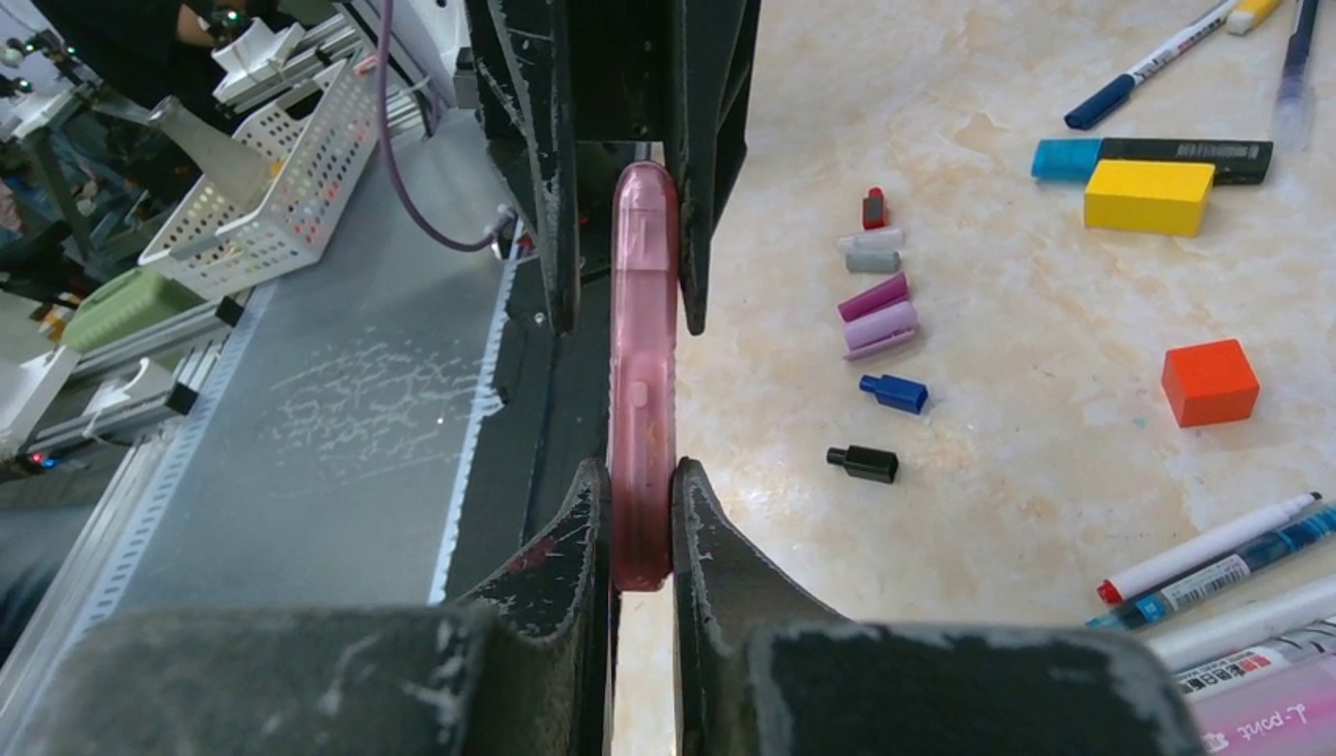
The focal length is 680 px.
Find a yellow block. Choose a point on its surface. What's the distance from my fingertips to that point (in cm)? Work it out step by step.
Where the fingertips would meet: at (650, 477), depth ≈ 14.9 cm
Yellow block: at (1143, 196), depth ≈ 33.4 cm
Forward = object depth - fingertip depth = 33.4 - 14.9 = 18.5 cm
Right of the fingertips ≈ 23.9 cm
Down from the fingertips ≈ -11.3 cm
Distance = √(forward² + right² + down²) = √(18.5² + 23.9² + (-11.3)²) = 32.3 cm
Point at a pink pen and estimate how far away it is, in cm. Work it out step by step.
Location: (642, 433)
Edges: (640, 590), (645, 163)
Size in pixels = √((645 - 640)² + (590 - 163)²) = 427 px
Real size ≈ 8.1 cm
Depth = focal length × real size / size in pixels = 680 × 8.1 / 427 = 12.9 cm
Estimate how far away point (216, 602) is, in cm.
50.4
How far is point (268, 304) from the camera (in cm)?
75.2
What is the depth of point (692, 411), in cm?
41.7
